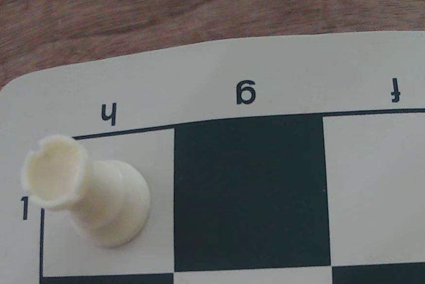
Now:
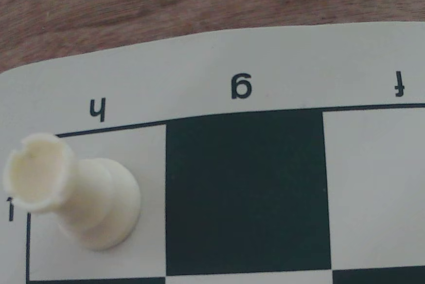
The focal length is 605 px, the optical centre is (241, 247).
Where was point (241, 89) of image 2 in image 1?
[246, 95]
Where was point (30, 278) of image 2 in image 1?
[43, 274]
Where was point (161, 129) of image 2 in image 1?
[170, 132]
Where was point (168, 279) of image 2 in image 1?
[177, 275]
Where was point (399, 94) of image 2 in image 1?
[395, 99]
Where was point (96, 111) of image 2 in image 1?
[107, 116]
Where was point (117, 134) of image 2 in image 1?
[128, 137]
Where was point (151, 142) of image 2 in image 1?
[160, 145]
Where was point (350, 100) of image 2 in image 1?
[349, 106]
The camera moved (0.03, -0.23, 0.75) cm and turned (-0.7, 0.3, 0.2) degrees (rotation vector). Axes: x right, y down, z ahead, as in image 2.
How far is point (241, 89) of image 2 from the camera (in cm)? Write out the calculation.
In image 1: (246, 95)
Lens distortion: too large to triangulate
Depth by eye: about 13.9 cm
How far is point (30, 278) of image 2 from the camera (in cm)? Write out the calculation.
In image 1: (43, 274)
Lens distortion: too large to triangulate
Depth by eye: about 14.3 cm
